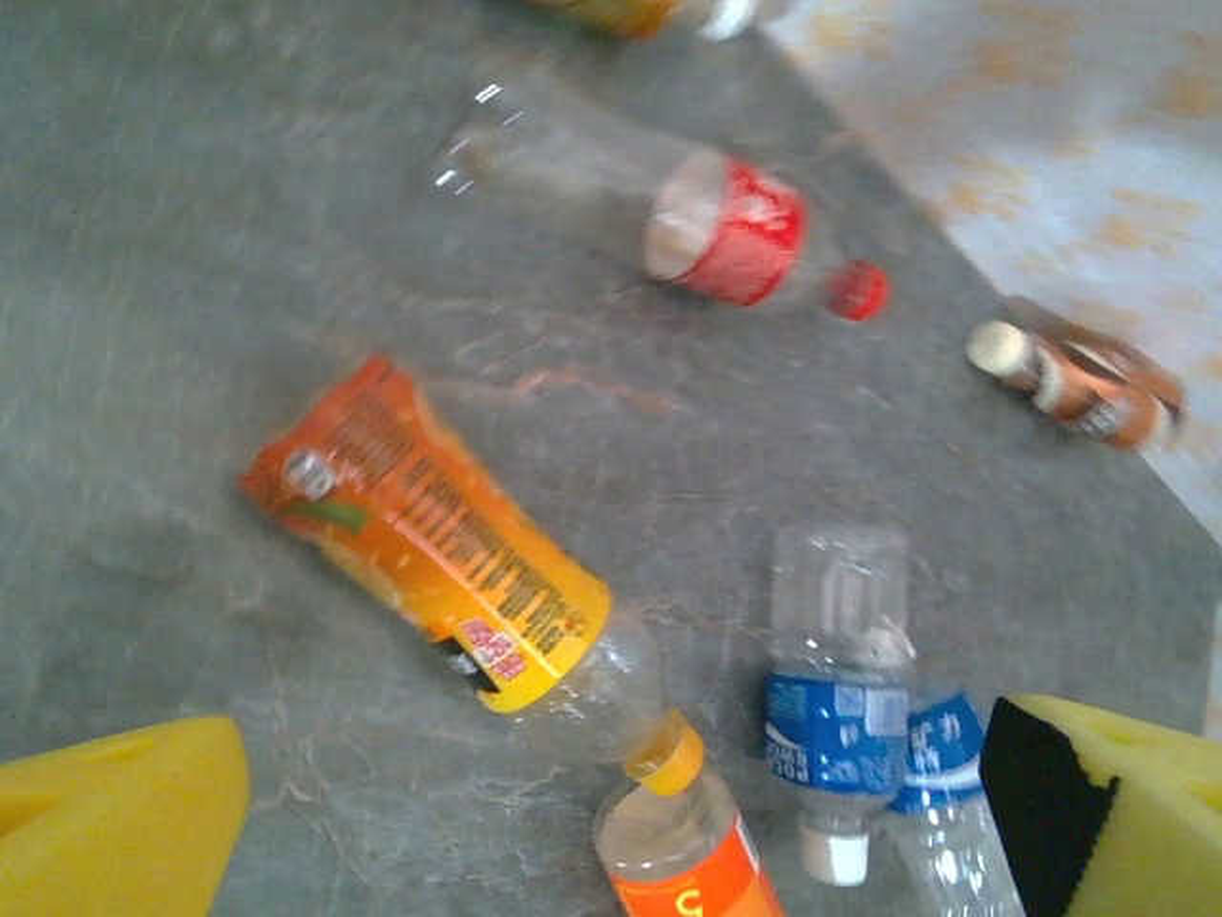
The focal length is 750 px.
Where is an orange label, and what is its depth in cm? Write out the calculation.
Position in the image: (371, 482)
Edges: (308, 415), (565, 673)
Size in the image = √((565 − 308)² + (673 − 415)²) = 364 px
True size ≈ 11.8 cm
Depth = focal length × true size / size in the image = 750 × 11.8 / 364 = 24.3 cm
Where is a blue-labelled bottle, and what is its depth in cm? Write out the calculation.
Position in the image: (842, 650)
Edges: (829, 883), (848, 526)
Size in the image = √((848 − 829)² + (883 − 526)²) = 358 px
True size ≈ 16.0 cm
Depth = focal length × true size / size in the image = 750 × 16.0 / 358 = 33.5 cm
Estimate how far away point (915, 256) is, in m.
0.492
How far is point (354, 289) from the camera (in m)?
0.296
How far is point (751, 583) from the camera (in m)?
0.383
